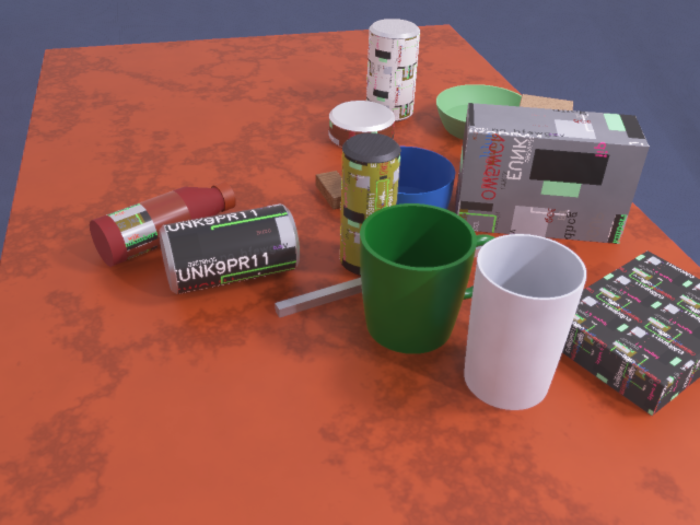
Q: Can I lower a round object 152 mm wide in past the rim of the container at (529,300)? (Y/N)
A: N
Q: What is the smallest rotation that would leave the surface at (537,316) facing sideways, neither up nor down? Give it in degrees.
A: 1 degree
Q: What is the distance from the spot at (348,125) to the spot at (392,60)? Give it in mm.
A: 110 mm
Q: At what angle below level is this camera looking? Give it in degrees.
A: 37 degrees
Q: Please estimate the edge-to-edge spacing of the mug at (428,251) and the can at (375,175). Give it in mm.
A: 24 mm
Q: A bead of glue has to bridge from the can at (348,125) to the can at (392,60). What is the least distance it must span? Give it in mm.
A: 11 mm
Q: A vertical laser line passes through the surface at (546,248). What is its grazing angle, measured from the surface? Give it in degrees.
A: 1 degree
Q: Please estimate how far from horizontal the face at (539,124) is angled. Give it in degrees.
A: 0 degrees
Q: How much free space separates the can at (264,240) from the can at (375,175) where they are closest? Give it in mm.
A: 45 mm
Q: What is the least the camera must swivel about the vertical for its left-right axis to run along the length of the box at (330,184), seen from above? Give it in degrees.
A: 67 degrees
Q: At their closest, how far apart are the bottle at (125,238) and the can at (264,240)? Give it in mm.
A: 20 mm
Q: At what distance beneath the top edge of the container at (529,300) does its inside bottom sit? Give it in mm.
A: 117 mm
